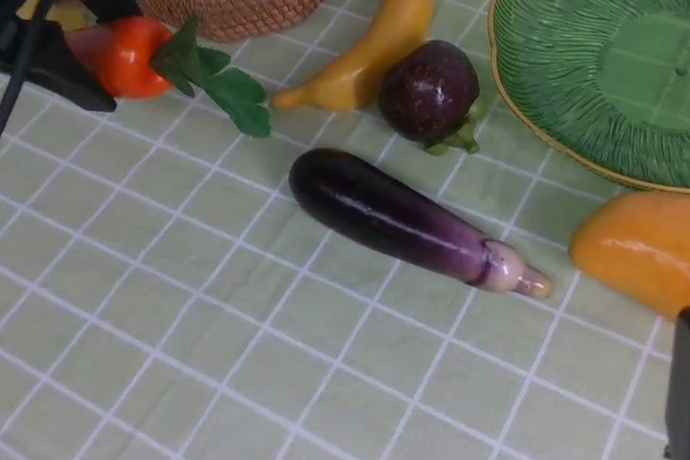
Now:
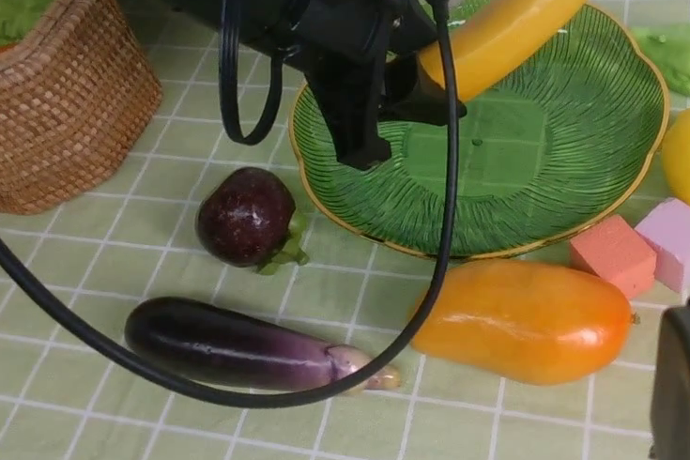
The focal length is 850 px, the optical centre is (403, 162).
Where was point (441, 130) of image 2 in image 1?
[643, 51]
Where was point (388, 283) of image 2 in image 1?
[554, 194]
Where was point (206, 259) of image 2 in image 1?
[376, 124]
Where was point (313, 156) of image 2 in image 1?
[506, 47]
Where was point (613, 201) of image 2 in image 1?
out of view
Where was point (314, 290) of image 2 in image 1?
[477, 181]
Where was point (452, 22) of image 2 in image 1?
out of view
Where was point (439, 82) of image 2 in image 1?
moved
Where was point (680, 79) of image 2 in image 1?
out of view
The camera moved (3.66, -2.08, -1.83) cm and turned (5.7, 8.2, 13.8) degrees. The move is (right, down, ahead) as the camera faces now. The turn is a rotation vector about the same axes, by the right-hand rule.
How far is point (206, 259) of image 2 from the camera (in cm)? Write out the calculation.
Match in image 1: (376, 124)
Lens distortion: small
Without the rotation = (376, 124) rotated by (-5.7, -8.2, -13.8) degrees = (256, 230)
Parallax in x = 256 - 206 = 50 px
Pixels from centre = 256 - 403 = -147 px
Depth = (focal length · move right - pixels from centre · move ahead) / parallax = (850 · 3.66 - (-147) · (-1.83)) / 50 = (3111 - 269.01) / 50 = 2841.99 / 50 = 56.8 cm
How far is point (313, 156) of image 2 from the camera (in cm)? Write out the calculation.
Match in image 1: (506, 47)
Lens distortion: small
Without the rotation = (506, 47) rotated by (-5.7, -8.2, -13.8) degrees = (365, 126)
Parallax in x = 365 - 313 = 52 px
Pixels from centre = 365 - 403 = -38 px
Depth = (focal length · move right - pixels from centre · move ahead) / parallax = (850 · 3.66 - (-38) · (-1.83)) / 52 = (3111 - 69.54) / 52 = 3041.46 / 52 = 58.5 cm
